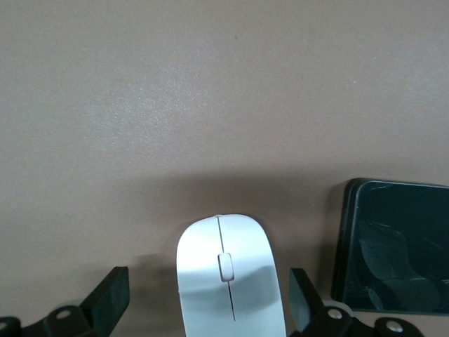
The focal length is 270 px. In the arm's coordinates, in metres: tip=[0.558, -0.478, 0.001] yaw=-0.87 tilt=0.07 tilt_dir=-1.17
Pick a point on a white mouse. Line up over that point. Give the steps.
White mouse: at (228, 281)
Spot straight below the gripper: (209, 274)
Error right in the picture ≈ 0.011 m
Error up in the picture ≈ 0.000 m
Picture right, in the arm's axes = (cos(yaw), sin(yaw)) = (cos(-0.87), sin(-0.87)) = (0.645, -0.764)
Picture up, in the arm's axes = (-sin(yaw), cos(yaw)) = (0.764, 0.645)
Move = error right × picture right + error up × picture up = 0.011 × (0.645, -0.764) + 0.000 × (0.764, 0.645) = (0.007, -0.008) m
Goal = tip + move = (0.558, -0.478) + (0.007, -0.008) = (0.565, -0.486) m
Length of the move = √(0.007² + (-0.008)²) = 0.011 m
Lined up before moving (within 0.02 m)? 0.011 < 0.02, so yes
